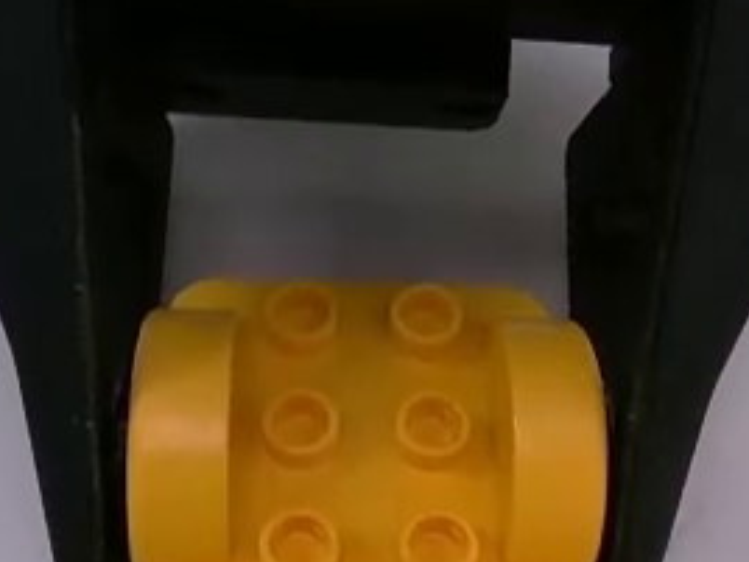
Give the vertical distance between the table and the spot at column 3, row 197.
Approx. 5.0 cm.
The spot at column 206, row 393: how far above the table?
Approx. 3.4 cm.
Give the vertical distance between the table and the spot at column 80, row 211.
Approx. 4.8 cm.
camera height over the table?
Approx. 14.2 cm.
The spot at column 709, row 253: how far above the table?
Approx. 4.8 cm.
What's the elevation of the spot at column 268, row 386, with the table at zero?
Approx. 2.4 cm.
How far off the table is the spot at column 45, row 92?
Approx. 5.8 cm.
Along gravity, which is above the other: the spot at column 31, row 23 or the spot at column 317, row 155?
The spot at column 31, row 23.
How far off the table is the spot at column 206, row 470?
Approx. 3.0 cm.
